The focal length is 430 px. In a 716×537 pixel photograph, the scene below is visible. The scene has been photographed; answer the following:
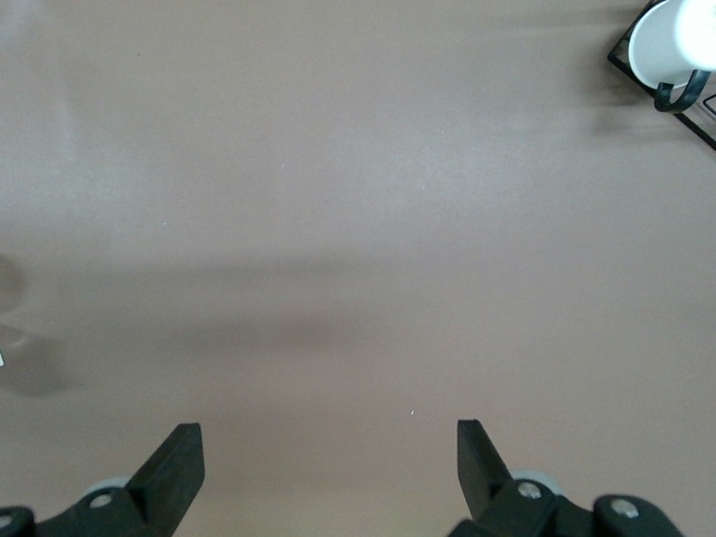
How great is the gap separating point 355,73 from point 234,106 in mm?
166

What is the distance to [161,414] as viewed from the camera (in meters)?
0.645

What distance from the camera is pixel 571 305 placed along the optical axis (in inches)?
23.60

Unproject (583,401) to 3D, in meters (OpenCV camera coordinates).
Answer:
(0.321, 0.189, 0.620)

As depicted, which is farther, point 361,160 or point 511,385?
point 511,385

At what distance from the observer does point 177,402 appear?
2.105 feet

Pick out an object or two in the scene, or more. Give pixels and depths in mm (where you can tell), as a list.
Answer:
- white cup (670, 38): 440 mm
- black wire rack (622, 57)

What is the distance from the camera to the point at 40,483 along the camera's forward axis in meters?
0.669

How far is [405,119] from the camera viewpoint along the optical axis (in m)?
0.569

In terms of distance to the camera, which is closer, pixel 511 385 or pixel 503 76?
pixel 503 76

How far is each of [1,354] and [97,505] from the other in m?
0.718

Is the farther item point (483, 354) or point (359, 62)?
point (483, 354)

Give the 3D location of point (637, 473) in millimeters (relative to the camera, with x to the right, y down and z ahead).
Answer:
(408, 301, 633)

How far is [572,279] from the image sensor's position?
59.4 cm

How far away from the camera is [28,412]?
0.652m

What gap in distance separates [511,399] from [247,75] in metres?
0.579

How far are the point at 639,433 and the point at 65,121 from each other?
3.024 ft

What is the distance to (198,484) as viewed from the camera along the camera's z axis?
14.9 cm
